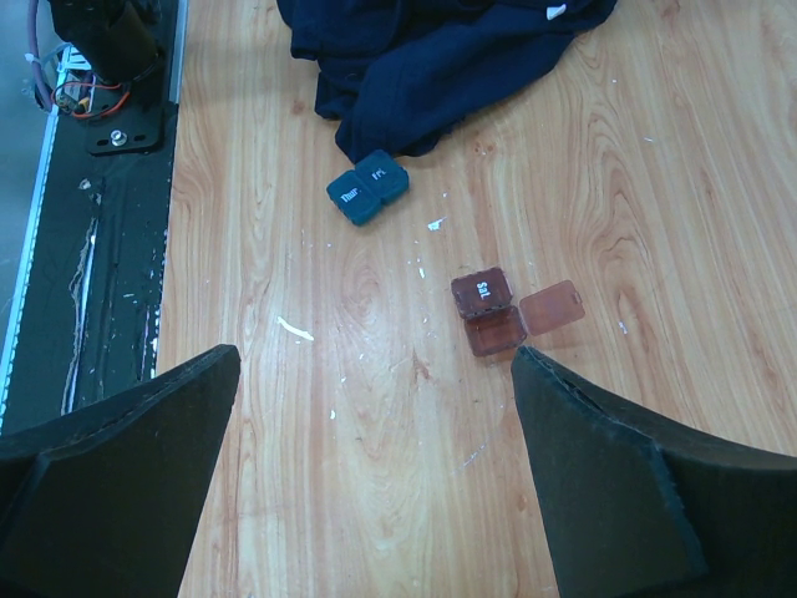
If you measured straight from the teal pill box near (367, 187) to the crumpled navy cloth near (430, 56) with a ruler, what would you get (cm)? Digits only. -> 10.9
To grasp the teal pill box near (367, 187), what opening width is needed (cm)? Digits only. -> 3.9
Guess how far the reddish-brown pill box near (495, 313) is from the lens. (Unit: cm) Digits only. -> 34.1
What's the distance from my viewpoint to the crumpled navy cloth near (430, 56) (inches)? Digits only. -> 14.4
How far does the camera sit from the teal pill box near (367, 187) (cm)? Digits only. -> 37.9
